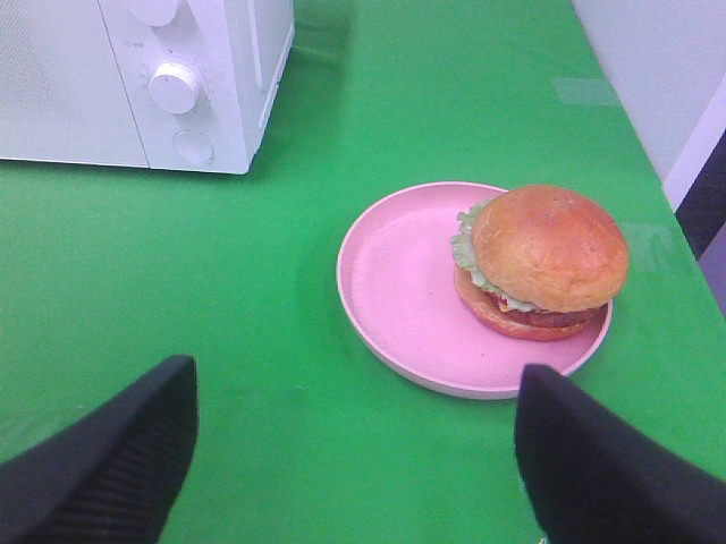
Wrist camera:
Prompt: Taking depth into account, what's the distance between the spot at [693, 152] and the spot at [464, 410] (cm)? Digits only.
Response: 35.0

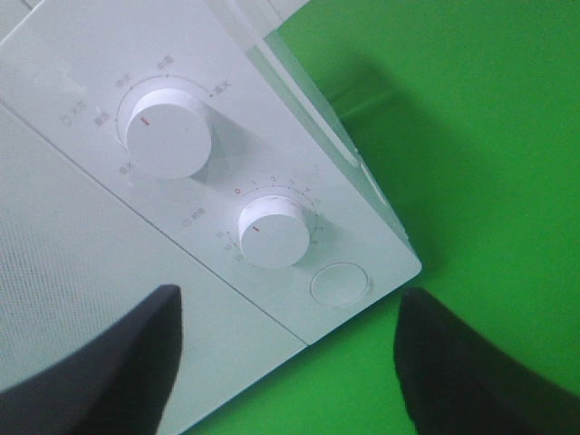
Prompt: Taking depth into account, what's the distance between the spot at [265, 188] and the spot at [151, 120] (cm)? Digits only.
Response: 6.4

